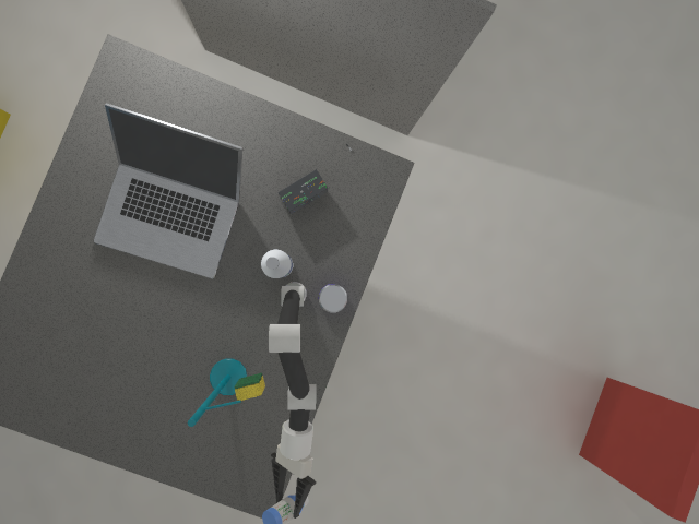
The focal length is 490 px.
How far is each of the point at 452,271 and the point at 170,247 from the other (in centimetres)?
133.2

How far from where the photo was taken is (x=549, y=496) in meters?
2.316

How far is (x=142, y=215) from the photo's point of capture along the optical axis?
1431 mm

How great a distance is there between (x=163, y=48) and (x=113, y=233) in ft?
3.940

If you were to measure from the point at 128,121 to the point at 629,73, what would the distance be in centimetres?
231.5

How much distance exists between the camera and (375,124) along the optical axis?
2.291m

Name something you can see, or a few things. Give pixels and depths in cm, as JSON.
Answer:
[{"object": "can", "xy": [332, 298], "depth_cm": 144.5}, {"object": "bottle", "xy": [281, 511], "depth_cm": 107.1}, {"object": "laptop", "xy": [169, 193], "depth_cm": 143.8}, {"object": "box", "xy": [303, 191], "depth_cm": 140.6}]

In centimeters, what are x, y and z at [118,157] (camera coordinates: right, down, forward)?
(-65.9, -29.7, 140.5)

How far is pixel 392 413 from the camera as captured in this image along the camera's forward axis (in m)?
2.268

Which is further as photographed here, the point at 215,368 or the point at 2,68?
the point at 2,68

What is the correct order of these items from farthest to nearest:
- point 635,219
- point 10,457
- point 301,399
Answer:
point 635,219 → point 10,457 → point 301,399

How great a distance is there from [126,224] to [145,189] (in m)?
0.116

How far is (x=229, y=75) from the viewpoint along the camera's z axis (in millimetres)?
2245

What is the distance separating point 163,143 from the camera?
1.318 metres

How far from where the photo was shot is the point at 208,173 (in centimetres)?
137.5

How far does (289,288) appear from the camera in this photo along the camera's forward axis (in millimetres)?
1292

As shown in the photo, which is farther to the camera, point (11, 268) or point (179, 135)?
point (11, 268)

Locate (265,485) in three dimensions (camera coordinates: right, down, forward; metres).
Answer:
(-0.247, 0.661, 1.453)
